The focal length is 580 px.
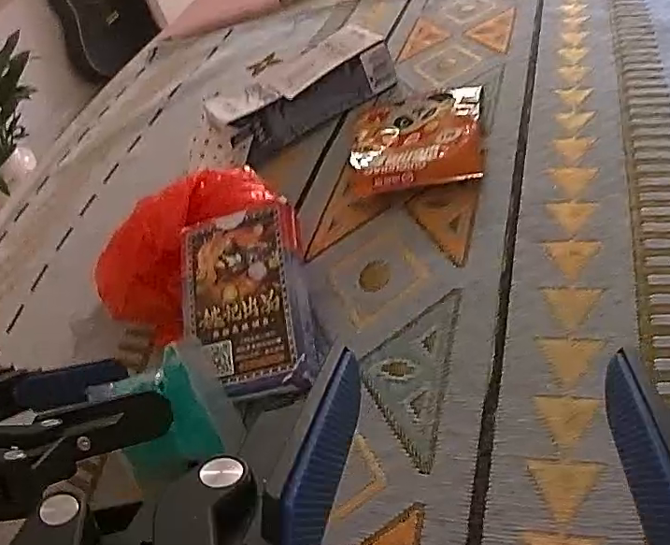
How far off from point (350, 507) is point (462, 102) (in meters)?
0.245

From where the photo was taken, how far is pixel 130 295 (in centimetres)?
30.3

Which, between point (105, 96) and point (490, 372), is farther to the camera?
point (105, 96)

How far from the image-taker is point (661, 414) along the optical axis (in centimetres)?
8.5

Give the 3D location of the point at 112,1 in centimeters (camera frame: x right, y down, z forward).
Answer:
(-91.9, -98.7, 193.8)

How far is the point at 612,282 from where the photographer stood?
0.735 ft

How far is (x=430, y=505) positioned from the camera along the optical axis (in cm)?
19.6

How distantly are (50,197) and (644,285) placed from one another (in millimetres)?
519

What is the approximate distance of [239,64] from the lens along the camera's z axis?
0.549m

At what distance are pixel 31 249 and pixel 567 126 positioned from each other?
443mm

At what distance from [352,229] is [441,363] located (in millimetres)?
104

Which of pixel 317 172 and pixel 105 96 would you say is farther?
pixel 105 96

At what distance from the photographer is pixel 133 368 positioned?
12.17 inches

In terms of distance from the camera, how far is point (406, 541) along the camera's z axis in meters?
0.191

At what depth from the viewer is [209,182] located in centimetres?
30.9

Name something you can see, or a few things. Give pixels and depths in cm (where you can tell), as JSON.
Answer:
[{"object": "dark printed box", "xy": [246, 304], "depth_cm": 26.0}, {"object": "grey carton", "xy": [311, 93], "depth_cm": 38.2}, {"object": "orange snack packet", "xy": [415, 144], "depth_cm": 32.5}, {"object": "green crumpled bag", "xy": [179, 412]}, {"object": "red plastic bag", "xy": [162, 233], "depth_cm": 29.5}]

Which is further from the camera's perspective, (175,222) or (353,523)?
(175,222)

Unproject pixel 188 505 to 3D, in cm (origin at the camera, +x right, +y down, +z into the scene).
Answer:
(-2.3, 3.4, 7.8)
